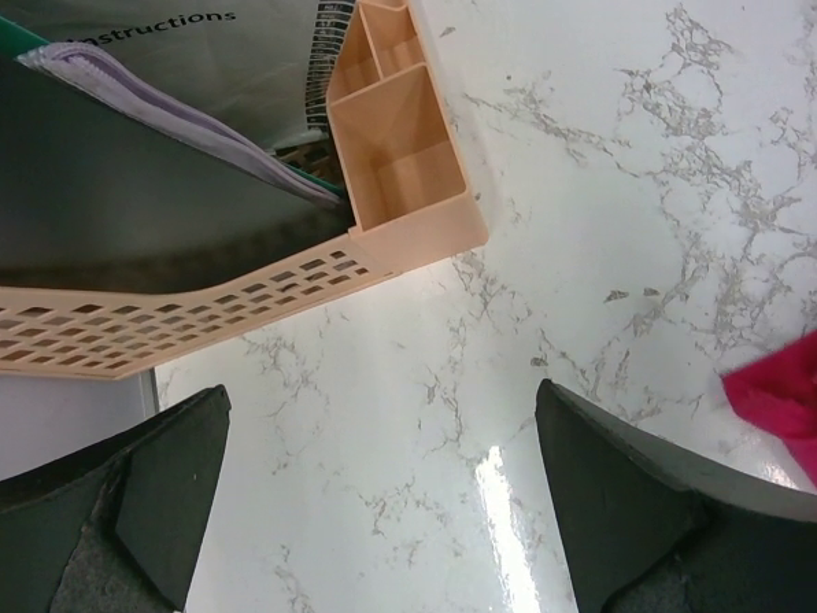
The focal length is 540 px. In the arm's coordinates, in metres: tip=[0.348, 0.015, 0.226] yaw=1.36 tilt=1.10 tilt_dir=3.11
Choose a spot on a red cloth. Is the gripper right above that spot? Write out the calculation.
Red cloth: at (772, 391)
Spot straight below the gripper: (490, 417)
Gap right in the image ~ 0.158 m
Gap up in the image ~ 0.011 m
Image right, in the arm's axes = (cos(yaw), sin(yaw)) = (cos(1.36), sin(1.36)) = (0.209, 0.978)
Image up, in the arm's axes = (-sin(yaw), cos(yaw)) = (-0.978, 0.209)
Move = gap right * image right + gap up * image up = 0.158 * (0.209, 0.978) + 0.011 * (-0.978, 0.209) = (0.022, 0.157) m
New position = tip + move = (0.348, 0.015) + (0.022, 0.157) = (0.370, 0.172) m
Distance to move = sqrt(0.022**2 + 0.157**2) = 0.159 m
Lined up (within 0.02 m)? 0.159 >= 0.02, so no
